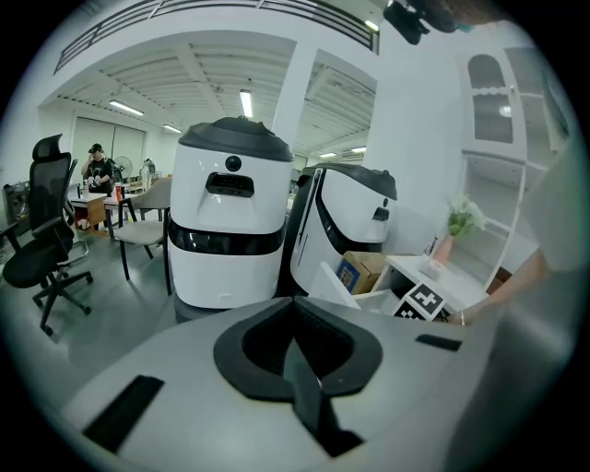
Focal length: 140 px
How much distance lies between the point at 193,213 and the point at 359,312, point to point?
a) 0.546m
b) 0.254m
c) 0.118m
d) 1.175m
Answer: a)
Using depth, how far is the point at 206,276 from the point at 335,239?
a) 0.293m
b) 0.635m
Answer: b)
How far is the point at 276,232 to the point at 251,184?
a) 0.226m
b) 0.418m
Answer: a)
